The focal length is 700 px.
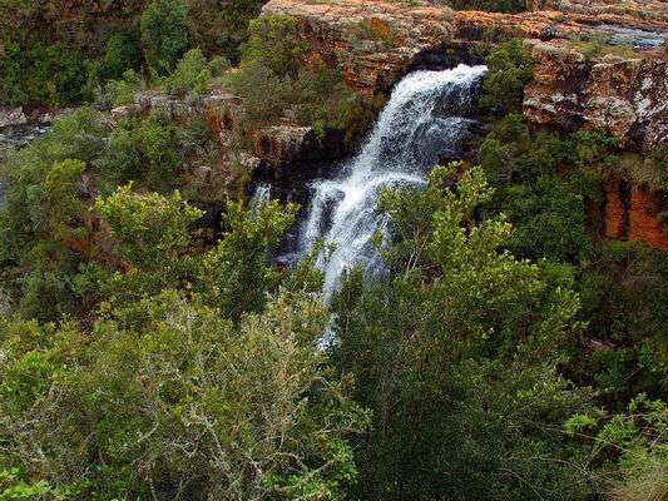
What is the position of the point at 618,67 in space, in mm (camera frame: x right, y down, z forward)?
(6952, -4489, 17324)

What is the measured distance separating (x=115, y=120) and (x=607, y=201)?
1619 cm

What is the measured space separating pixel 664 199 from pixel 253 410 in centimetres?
1251

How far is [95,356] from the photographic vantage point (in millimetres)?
8646

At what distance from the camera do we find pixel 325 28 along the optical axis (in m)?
22.6

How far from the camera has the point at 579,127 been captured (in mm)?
17968

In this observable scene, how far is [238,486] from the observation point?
6786 millimetres

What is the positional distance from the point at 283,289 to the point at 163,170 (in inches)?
570

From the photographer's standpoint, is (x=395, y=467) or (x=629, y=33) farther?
(x=629, y=33)

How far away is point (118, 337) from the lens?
28.5 ft

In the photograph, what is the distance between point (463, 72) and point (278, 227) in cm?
1242

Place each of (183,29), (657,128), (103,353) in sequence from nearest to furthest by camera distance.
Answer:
(103,353) → (657,128) → (183,29)

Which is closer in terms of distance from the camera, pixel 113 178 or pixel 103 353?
pixel 103 353

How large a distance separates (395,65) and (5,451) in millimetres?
16897

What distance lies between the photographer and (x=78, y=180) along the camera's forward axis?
22.3m

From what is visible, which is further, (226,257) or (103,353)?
(226,257)

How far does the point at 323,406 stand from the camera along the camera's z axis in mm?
8624

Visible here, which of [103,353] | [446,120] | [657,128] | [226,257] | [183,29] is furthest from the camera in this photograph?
[183,29]

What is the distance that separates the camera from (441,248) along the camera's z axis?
32.6 feet

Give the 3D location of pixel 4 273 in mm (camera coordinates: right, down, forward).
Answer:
(-10256, 722, 21719)

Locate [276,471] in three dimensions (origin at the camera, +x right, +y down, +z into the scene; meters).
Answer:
(-0.63, 2.40, 7.63)

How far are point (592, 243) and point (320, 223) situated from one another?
7.13 metres

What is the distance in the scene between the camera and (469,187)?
10293 mm
